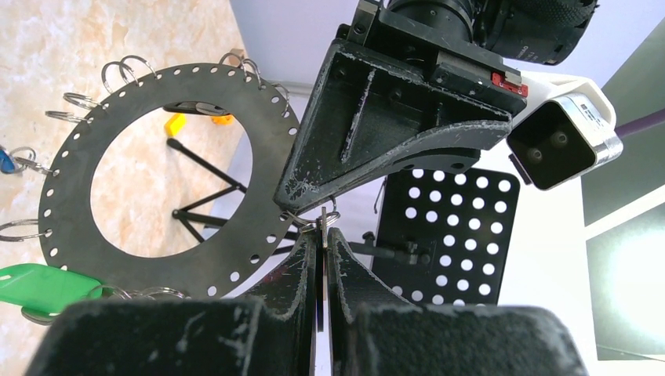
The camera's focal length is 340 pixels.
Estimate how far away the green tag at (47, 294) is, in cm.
14.0
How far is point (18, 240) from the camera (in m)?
0.400
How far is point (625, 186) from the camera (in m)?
2.164
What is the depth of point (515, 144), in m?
0.197
